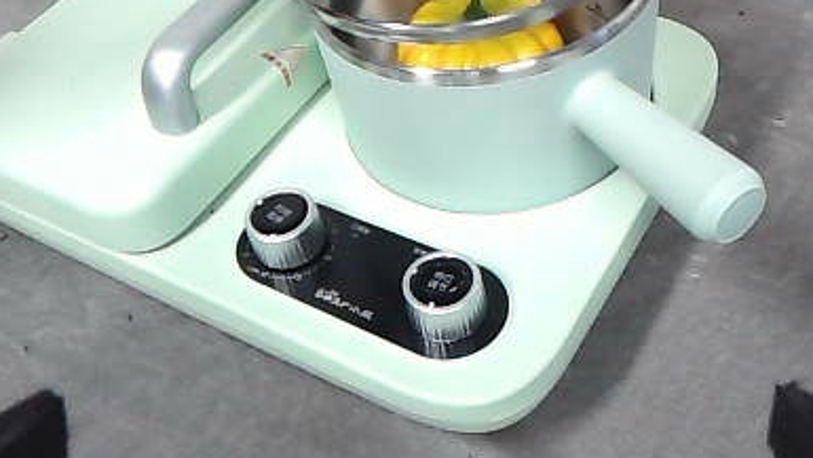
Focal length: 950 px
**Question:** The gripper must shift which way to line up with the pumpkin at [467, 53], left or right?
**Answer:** right

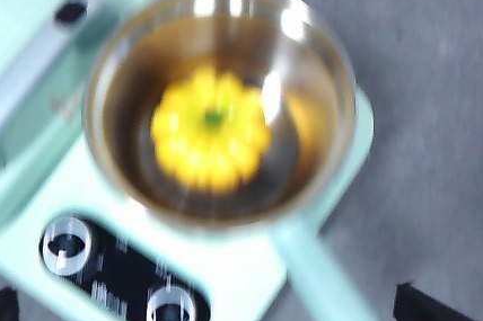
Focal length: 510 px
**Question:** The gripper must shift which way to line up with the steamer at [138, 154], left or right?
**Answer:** left

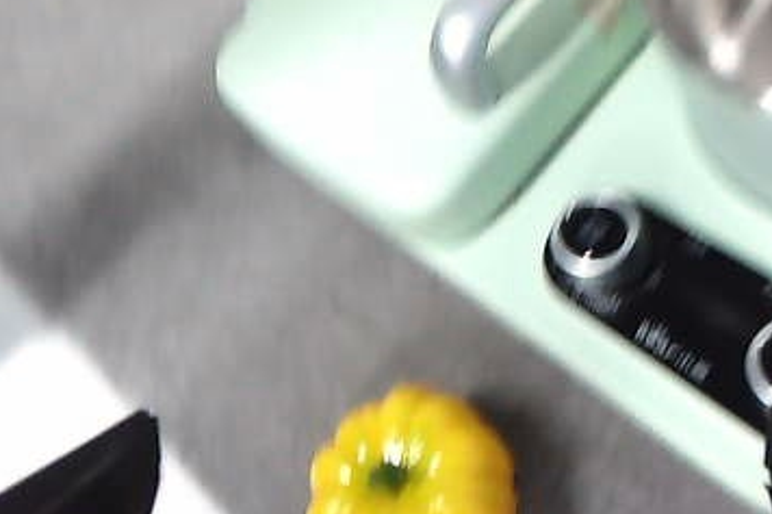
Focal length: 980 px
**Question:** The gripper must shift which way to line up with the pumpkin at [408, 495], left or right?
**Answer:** left

